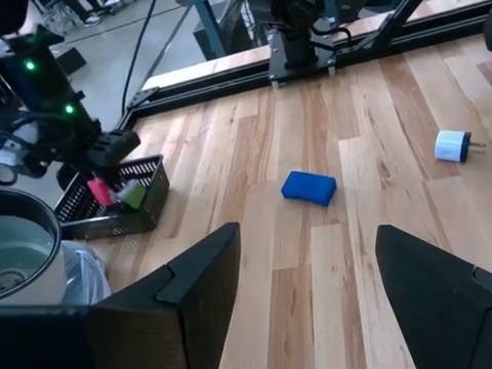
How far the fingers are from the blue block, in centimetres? 30.1 centimeters
